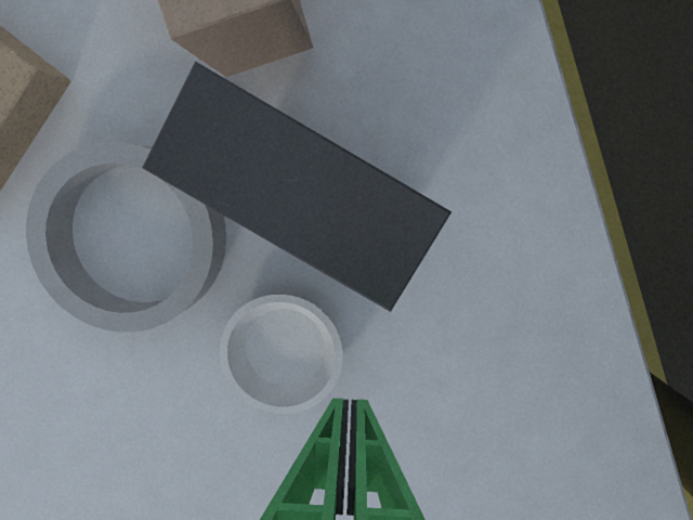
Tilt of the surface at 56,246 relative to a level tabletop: 90 degrees
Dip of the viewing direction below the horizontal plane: 81 degrees
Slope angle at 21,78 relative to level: 1 degree
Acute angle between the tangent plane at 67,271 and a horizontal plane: 90 degrees
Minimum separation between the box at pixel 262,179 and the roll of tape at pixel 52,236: 20 mm
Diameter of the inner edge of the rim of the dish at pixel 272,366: 57 mm
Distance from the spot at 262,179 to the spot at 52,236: 174 mm
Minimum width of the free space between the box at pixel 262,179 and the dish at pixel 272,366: 39 mm
